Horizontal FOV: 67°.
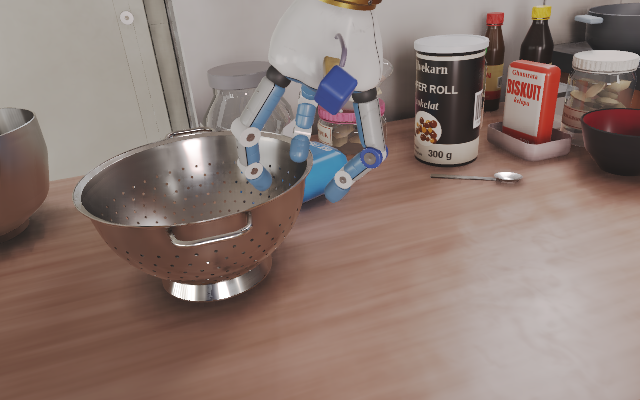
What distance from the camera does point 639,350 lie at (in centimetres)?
39.8

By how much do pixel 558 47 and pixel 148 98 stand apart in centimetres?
130.2

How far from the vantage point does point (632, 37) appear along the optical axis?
0.859 meters

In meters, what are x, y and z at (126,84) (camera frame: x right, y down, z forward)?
(-0.667, -0.398, 1.652)

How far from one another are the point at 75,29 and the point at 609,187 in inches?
61.71

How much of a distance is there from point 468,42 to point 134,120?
4.394ft

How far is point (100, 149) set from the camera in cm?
171.4

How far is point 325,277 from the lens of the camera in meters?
0.520

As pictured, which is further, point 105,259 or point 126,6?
point 126,6

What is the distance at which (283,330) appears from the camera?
0.451 meters

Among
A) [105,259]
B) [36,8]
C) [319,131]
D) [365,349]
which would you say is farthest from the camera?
[36,8]

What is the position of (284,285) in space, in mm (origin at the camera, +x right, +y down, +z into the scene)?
(-38, 92, 513)

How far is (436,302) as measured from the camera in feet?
1.543

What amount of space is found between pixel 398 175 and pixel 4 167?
527mm

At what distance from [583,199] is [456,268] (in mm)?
243

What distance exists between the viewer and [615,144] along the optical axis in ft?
2.129

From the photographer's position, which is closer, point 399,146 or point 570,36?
point 399,146

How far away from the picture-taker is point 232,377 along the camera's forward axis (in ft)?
1.325

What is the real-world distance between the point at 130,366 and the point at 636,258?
20.43 inches

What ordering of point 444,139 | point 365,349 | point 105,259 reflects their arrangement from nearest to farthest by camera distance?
point 365,349
point 105,259
point 444,139

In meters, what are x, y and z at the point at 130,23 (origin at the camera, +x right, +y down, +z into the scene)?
(-0.623, -0.580, 1.575)

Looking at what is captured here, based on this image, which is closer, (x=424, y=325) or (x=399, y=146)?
(x=424, y=325)

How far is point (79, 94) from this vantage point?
63.79 inches
